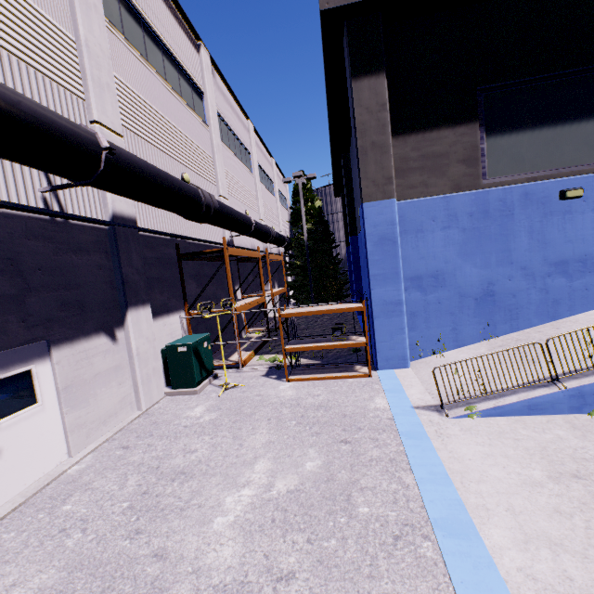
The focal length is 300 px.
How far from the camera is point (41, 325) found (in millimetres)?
5758

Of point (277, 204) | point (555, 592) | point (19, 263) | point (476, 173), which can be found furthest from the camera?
point (277, 204)

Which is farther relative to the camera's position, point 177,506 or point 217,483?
point 217,483

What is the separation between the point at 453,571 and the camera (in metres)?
3.11

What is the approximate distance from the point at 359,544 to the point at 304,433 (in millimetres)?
2616

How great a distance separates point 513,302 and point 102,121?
40.6 ft

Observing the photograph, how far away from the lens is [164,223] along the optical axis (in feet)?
33.7

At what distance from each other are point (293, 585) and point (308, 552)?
39cm

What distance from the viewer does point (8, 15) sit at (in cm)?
574

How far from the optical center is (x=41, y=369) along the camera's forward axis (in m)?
5.75

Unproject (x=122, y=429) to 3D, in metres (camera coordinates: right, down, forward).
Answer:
(-4.25, 3.21, 7.22)

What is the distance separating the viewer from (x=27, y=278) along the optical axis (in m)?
5.59

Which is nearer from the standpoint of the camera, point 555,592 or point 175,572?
point 555,592

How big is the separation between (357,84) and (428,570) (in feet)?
33.7

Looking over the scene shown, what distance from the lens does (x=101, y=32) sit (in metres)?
7.88

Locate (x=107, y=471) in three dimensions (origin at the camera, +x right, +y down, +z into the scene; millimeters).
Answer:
(-3595, 3296, 5625)

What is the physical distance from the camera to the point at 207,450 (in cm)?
592

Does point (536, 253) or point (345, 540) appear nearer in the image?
point (345, 540)

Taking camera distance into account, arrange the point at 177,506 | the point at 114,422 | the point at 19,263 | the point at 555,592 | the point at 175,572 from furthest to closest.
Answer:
1. the point at 114,422
2. the point at 19,263
3. the point at 177,506
4. the point at 175,572
5. the point at 555,592

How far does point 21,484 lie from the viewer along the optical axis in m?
5.23

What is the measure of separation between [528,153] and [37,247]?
1241 centimetres

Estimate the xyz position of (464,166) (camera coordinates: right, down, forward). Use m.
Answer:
(4.87, -3.79, 8.63)

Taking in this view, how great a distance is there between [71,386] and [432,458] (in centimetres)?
715
